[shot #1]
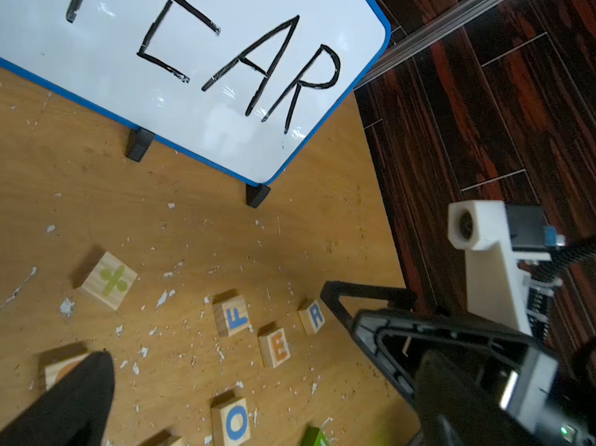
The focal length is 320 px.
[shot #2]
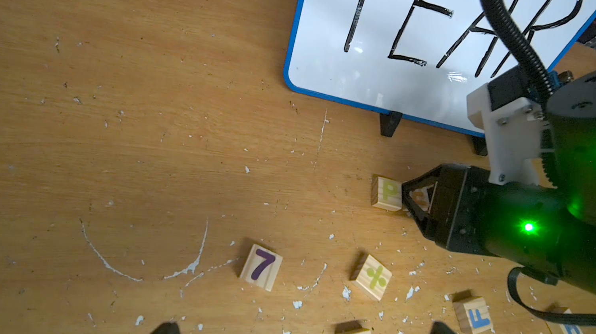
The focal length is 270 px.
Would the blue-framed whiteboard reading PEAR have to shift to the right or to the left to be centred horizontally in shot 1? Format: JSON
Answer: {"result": "right"}
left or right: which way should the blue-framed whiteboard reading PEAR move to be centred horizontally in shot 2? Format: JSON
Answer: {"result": "left"}
